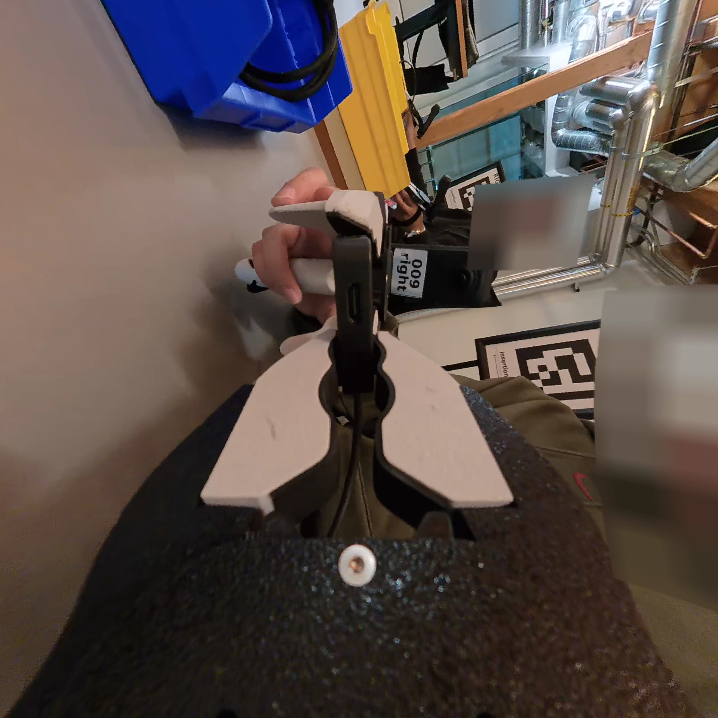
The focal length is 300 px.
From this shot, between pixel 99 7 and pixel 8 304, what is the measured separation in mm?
202

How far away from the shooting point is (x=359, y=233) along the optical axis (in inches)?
5.48

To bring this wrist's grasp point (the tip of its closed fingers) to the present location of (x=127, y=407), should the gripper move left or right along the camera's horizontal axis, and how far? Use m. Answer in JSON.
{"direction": "left", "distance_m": 0.123}

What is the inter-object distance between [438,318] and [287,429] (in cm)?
402.8

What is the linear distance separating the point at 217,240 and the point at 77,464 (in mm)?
181

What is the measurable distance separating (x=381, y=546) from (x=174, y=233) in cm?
23.7

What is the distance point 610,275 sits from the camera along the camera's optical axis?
3459 mm

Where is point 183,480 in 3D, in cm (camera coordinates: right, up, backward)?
(-3.9, -2.7, -6.6)

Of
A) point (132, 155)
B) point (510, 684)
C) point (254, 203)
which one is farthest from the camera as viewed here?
point (254, 203)

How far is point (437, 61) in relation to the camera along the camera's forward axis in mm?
3401

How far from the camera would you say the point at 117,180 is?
17.8 cm

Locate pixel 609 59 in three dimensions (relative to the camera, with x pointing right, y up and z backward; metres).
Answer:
(2.258, 2.695, -2.712)

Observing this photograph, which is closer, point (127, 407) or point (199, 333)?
point (127, 407)

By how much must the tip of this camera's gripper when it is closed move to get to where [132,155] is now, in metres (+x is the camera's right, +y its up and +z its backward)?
(-0.141, 0.117, -0.046)

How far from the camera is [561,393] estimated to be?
0.653 m

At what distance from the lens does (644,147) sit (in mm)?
2556

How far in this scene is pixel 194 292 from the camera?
0.215 m

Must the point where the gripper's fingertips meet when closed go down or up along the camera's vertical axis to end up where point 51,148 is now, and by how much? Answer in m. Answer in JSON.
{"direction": "up", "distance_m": 0.093}

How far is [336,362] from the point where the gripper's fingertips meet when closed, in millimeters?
28

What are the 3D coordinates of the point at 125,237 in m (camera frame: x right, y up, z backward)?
(-0.136, 0.071, -0.176)

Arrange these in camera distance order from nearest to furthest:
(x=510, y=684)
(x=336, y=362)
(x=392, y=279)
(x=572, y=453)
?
(x=510, y=684), (x=336, y=362), (x=392, y=279), (x=572, y=453)

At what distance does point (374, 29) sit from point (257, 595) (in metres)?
0.951

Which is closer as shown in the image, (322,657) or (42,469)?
(322,657)

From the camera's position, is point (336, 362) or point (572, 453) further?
point (572, 453)

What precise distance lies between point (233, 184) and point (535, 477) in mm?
321

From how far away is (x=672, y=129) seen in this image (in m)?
2.755

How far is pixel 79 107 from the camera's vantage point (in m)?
0.164
